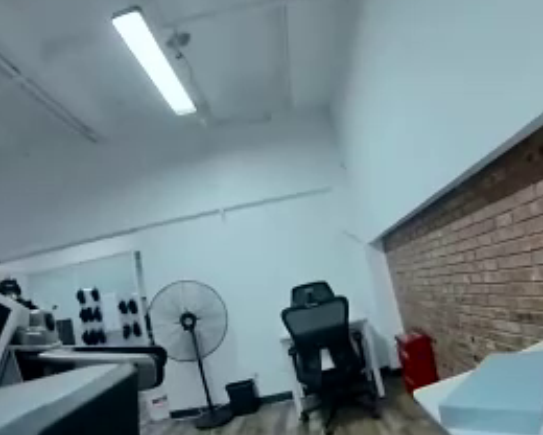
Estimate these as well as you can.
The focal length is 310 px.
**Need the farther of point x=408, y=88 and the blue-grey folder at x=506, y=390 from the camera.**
point x=408, y=88

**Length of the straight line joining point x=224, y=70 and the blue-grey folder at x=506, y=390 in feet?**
10.5 feet

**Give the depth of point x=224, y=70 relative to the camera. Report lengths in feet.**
9.7 feet

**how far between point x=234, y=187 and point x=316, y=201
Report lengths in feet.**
3.1 feet

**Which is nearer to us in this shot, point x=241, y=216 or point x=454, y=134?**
point x=454, y=134

